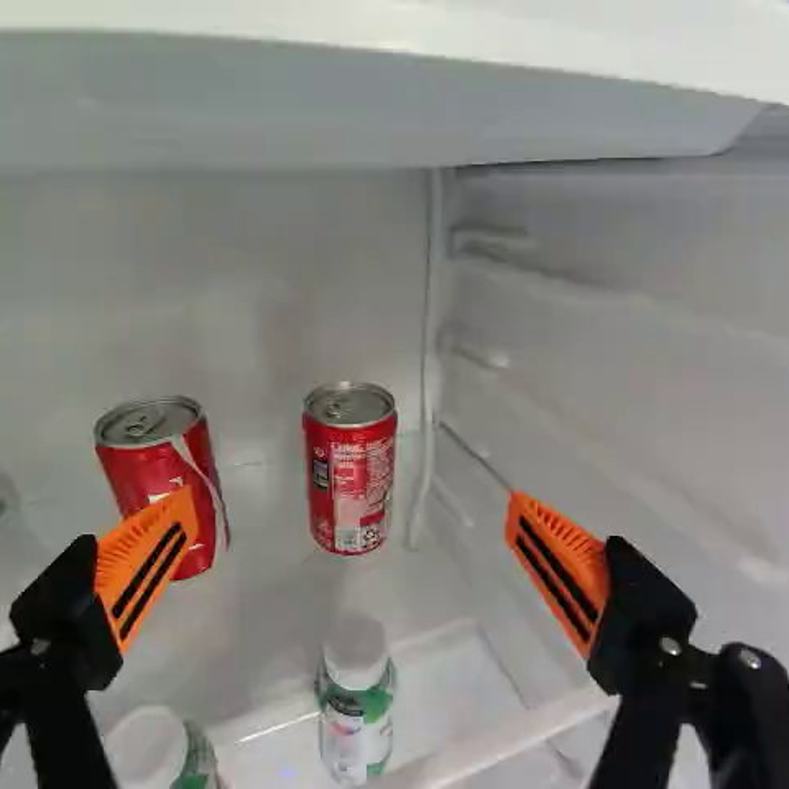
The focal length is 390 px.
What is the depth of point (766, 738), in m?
0.079
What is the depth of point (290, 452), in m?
0.387
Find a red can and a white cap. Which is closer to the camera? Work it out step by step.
Red can: pixel (152, 444), depth ≈ 20.1 cm
White cap: pixel (357, 645), depth ≈ 25.0 cm
Depths: 20.1 < 25.0
Closer to the camera: red can
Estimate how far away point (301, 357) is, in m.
0.352
